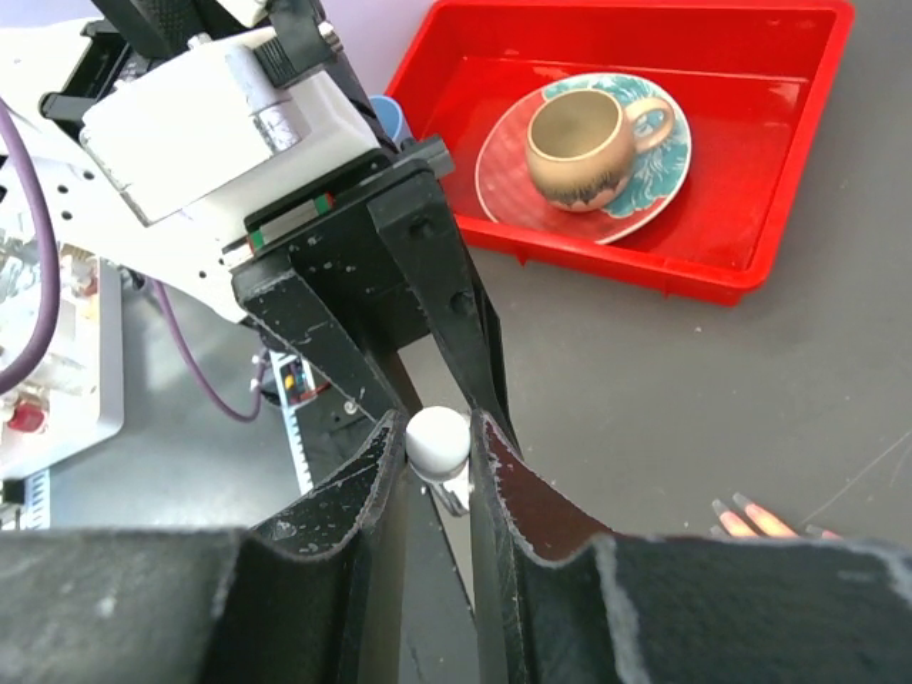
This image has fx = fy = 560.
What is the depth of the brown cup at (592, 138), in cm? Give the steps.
Physical size ≈ 10.1 cm
Edge pixels: (548, 101), (631, 171)
Size in the image = √((631 - 548)² + (171 - 101)²) = 109 px
Distance from the camera = focal length · physical size / size in the image = 560 · 10.1 / 109 = 51.9 cm
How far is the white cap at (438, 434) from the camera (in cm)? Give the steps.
Physical size ≈ 1.7 cm
Edge pixels: (438, 406), (438, 480)
Size in the image = 480 - 406 = 74 px
Distance from the camera = focal length · physical size / size in the image = 560 · 1.7 / 74 = 12.9 cm
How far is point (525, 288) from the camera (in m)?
0.570
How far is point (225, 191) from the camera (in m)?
0.160
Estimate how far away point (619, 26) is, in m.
0.580
